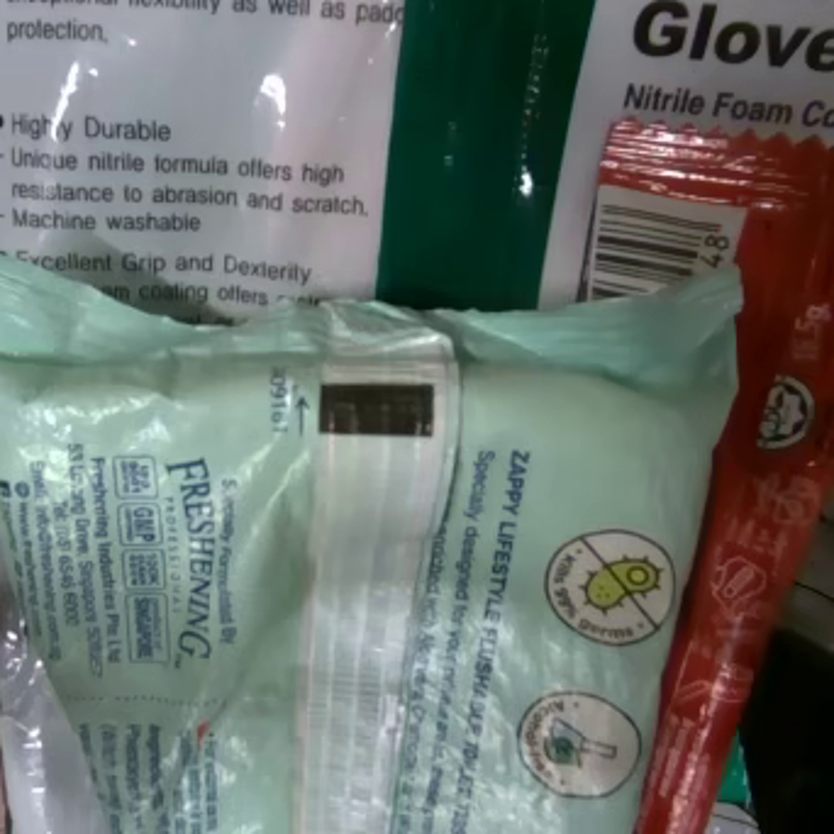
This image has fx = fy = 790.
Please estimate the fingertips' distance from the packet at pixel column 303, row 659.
The straight-line distance between the gripper tips and the packet at pixel column 303, row 659 is 1.1 cm.
